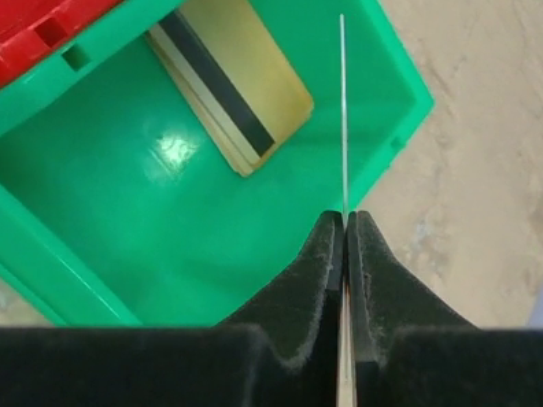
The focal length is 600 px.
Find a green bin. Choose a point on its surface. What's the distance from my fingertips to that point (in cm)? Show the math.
Where the fingertips would meet: pixel (344, 221), depth ≈ 15.0 cm
Green bin: pixel (76, 181), depth ≈ 25.2 cm
Forward = object depth − fingertip depth = 25.2 − 15.0 = 10.2 cm
Right of the fingertips ≈ -11.5 cm
Down from the fingertips ≈ -0.6 cm
Total distance = √(forward² + right² + down²) = √(10.2² + (-11.5)² + (-0.6)²) = 15.4 cm
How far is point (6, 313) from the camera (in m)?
0.234
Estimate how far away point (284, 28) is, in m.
0.300
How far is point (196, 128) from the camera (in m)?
0.289
